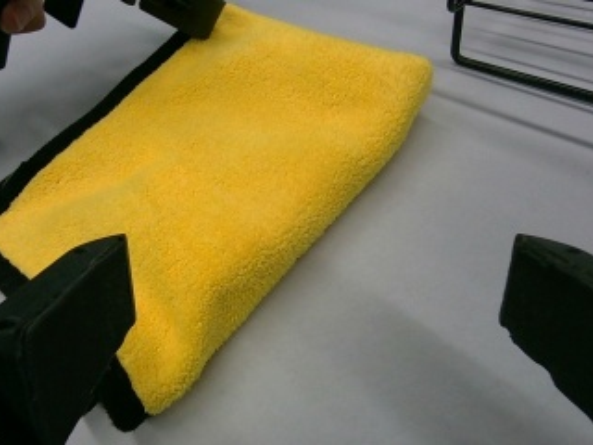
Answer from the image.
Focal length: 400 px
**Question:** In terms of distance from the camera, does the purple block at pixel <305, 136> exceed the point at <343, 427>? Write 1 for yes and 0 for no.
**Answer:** No purple block visible

**Question:** Is the point at <143, 408> located more distant from the camera compared to the point at <65, 232>? Write 1 for yes and 0 for no.
**Answer:** 0

**Question:** Could you estimate how far the towel at pixel <238, 167> is from the camera? [centimeters] Roughly is fine.
**Answer:** 17

